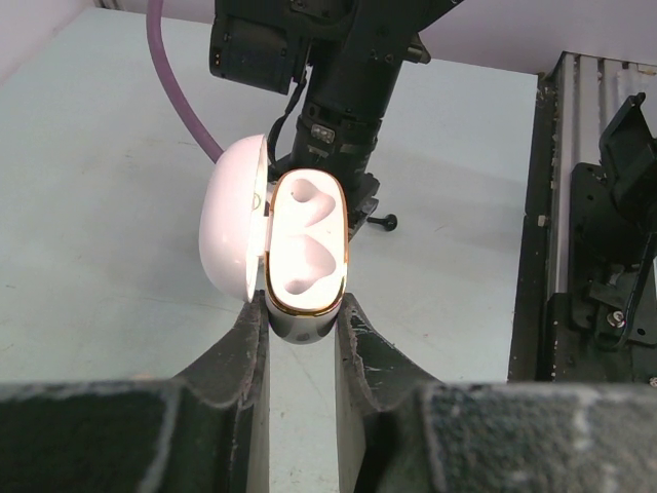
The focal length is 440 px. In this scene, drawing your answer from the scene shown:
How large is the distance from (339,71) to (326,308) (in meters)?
0.195

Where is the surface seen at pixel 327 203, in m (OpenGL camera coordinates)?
(0.000, 0.013, -0.134)

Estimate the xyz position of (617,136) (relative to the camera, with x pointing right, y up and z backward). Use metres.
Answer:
(0.222, 0.085, -0.342)

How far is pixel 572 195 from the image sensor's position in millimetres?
460

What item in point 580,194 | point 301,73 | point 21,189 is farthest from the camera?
point 21,189

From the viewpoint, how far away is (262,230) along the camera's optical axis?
12.0 cm

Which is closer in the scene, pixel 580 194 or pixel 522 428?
pixel 522 428

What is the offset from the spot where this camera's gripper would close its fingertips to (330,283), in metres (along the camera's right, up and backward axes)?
(0.007, 0.008, 0.031)

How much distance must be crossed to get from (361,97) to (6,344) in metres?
0.378

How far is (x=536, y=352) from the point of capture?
38.9 centimetres

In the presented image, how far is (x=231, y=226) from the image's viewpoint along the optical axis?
0.348 feet

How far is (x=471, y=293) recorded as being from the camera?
1.342 feet

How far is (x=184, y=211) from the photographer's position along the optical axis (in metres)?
0.469

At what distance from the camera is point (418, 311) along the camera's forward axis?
400mm

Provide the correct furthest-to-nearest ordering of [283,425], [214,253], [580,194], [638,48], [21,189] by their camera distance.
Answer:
[638,48] > [21,189] > [580,194] > [283,425] > [214,253]

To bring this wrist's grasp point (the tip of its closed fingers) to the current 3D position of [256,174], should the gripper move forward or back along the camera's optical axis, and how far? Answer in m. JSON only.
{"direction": "back", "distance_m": 0.034}

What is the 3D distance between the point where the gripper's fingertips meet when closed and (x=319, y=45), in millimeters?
187

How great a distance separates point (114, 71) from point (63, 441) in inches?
27.41

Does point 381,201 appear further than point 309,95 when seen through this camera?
Yes

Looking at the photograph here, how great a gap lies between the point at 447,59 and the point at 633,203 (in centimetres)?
41.2

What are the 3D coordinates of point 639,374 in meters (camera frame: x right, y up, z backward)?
(0.251, -0.103, -0.359)

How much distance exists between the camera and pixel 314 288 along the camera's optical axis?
11.7cm

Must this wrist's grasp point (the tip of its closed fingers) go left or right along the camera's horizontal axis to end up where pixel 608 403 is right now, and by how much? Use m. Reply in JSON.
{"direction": "right", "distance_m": 0.028}

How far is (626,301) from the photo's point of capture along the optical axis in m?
0.383

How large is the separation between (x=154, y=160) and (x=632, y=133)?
46.6 centimetres

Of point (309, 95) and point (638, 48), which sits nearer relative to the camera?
point (309, 95)

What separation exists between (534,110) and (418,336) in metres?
0.343
